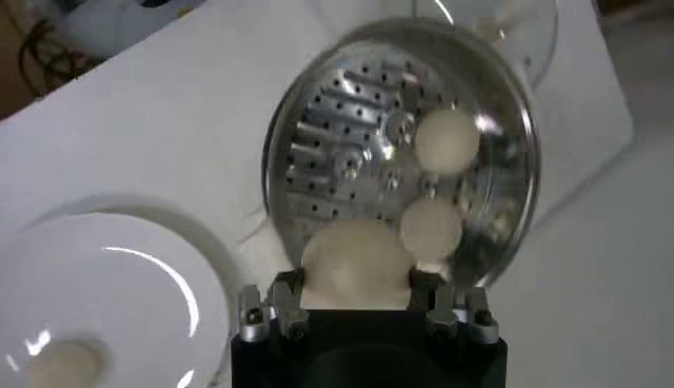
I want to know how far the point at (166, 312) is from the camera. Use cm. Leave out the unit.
48.7
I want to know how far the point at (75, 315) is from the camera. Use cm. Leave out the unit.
45.6
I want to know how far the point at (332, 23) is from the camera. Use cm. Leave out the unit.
50.7
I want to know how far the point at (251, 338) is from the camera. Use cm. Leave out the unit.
13.7
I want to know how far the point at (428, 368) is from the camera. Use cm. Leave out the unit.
12.4
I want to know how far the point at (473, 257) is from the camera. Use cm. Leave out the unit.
39.3
